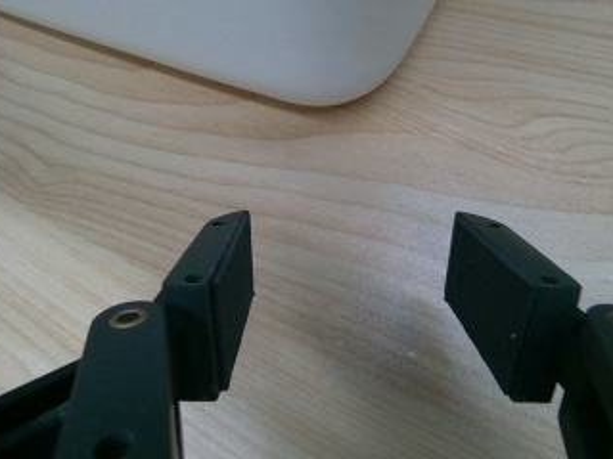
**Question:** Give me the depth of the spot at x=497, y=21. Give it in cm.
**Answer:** Approx. 16.8 cm

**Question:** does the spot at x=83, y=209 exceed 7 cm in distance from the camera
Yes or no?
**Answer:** Yes

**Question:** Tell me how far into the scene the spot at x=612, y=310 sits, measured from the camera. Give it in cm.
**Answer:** Approx. 6.7 cm

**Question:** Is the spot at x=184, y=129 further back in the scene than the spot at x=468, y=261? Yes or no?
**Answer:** Yes

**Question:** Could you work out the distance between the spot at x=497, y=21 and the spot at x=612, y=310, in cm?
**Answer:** Approx. 14.4 cm

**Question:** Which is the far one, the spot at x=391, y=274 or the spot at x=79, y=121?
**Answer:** The spot at x=79, y=121

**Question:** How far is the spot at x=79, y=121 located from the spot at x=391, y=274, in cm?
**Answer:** Approx. 14.1 cm

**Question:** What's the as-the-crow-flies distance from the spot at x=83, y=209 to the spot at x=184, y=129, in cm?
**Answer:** Approx. 4.8 cm

